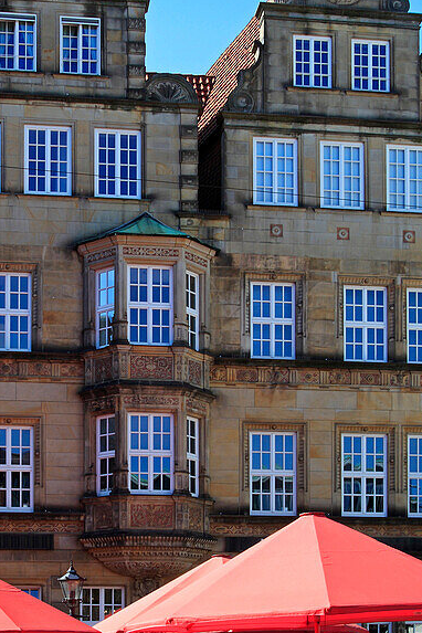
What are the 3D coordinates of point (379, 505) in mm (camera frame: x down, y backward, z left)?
(4257, -36559, -3791)

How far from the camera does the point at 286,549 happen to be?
20608 millimetres

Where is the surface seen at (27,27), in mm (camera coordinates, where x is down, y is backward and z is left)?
(-6511, -36208, 4136)

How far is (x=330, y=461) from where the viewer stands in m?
36.4

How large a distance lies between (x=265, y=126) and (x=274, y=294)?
3.86 meters

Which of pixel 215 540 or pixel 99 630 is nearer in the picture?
pixel 99 630

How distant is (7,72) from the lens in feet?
118

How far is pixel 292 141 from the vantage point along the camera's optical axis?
122ft

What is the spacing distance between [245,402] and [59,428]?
13.9ft

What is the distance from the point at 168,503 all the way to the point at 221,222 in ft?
21.6

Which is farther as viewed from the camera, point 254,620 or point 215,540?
point 215,540

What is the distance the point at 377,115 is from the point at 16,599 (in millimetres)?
18252

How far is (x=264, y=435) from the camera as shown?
119 ft

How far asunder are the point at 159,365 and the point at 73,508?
3642mm

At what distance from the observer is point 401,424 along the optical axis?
36.8 metres

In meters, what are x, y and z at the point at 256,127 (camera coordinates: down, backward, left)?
(-4.31, -36.93, -1.04)

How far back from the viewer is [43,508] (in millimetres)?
34747

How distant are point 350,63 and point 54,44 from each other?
6913 millimetres

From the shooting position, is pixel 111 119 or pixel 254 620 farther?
pixel 111 119

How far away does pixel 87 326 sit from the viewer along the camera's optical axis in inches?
1390

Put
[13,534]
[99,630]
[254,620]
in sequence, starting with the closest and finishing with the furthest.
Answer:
[254,620], [99,630], [13,534]

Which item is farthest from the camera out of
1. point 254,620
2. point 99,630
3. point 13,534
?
point 13,534

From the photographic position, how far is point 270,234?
36.7 meters
